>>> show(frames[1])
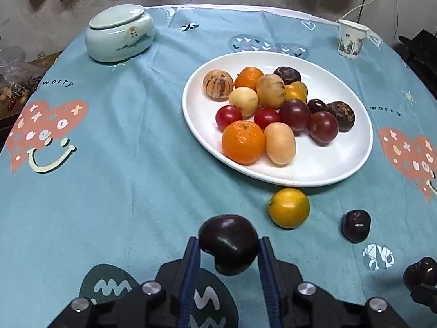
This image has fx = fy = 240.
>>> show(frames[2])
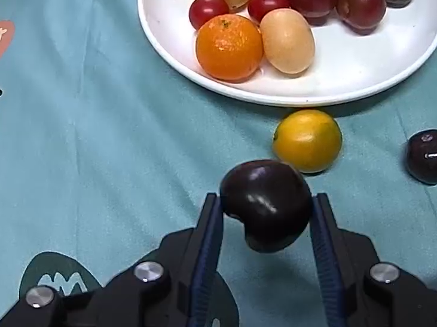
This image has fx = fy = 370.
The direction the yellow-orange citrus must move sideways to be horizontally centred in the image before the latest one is left.
